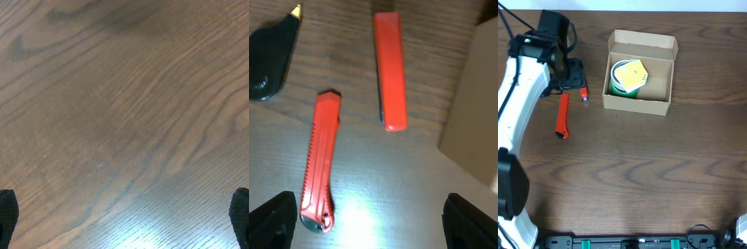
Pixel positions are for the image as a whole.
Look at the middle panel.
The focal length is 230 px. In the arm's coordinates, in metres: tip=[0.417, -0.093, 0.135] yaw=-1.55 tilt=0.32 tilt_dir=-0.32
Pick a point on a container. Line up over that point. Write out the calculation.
Container: at (494, 104)
Where the gripper would land: (353, 135)
Offset right in the picture ≈ 0.107 m
Offset up in the picture ≈ 0.038 m
Picture right, in the arm's axes = (cos(yaw), sin(yaw)) = (cos(-1.55), sin(-1.55)) = (0.021, -1.000)
Picture up, in the arm's axes = (-sin(yaw), cos(yaw)) = (1.000, 0.021)
Move = offset right × picture right + offset up × picture up = 0.107 × (0.021, -1.000) + 0.038 × (1.000, 0.021) = (0.040, -0.106) m
Goal = tip + move = (0.417, -0.093) + (0.040, -0.106) = (0.457, -0.199) m
Distance to move = √(0.040² + (-0.106)²) = 0.113 m
Already lined up (within 0.02 m)? 0.113 ≥ 0.02, so no
